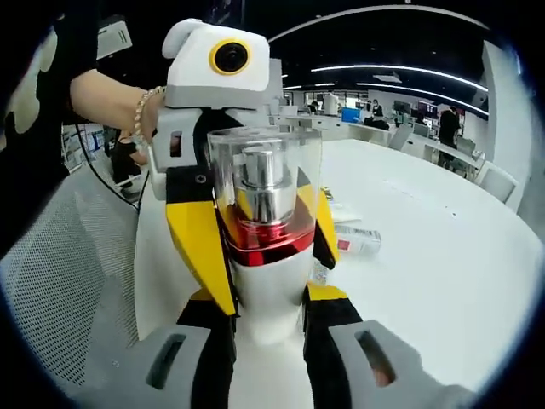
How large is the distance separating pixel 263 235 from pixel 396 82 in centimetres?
726.1

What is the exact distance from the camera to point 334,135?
2557 mm

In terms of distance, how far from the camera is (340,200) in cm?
35.2

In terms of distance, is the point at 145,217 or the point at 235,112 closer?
the point at 235,112

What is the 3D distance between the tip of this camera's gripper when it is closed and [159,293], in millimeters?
164

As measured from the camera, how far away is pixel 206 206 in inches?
3.38

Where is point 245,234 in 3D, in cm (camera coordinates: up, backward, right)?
(-1.2, -7.0, -1.0)

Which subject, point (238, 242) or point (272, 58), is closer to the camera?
point (238, 242)

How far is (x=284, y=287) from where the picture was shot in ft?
0.26

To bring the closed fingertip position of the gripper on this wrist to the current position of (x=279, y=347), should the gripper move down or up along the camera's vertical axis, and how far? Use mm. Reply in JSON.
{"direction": "down", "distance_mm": 73}

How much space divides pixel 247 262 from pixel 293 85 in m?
6.57

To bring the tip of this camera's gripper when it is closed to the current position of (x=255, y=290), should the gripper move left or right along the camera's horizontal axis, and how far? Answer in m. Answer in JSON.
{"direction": "left", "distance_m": 0.018}

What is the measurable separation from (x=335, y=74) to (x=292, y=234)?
655.8 centimetres

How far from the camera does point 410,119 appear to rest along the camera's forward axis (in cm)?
373.7

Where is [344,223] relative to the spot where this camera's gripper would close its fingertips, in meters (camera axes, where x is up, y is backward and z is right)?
(0.024, -0.154, 0.112)

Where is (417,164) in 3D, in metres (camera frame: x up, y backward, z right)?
(0.192, -0.616, 0.687)

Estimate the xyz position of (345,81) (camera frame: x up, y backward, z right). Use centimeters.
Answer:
(413.1, -458.0, 249.4)

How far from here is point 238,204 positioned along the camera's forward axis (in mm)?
67

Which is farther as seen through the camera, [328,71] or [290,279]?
[328,71]

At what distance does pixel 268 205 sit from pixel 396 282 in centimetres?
21.1

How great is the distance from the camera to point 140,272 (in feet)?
0.65

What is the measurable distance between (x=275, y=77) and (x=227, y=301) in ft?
17.98

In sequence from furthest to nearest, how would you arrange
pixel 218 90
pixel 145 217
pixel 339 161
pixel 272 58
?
pixel 272 58 > pixel 339 161 > pixel 145 217 > pixel 218 90

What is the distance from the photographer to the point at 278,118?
3.52 m

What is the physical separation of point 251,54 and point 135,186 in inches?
67.92

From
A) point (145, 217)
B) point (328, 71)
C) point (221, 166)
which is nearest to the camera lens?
point (221, 166)

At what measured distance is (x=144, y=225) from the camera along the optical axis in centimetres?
30.0
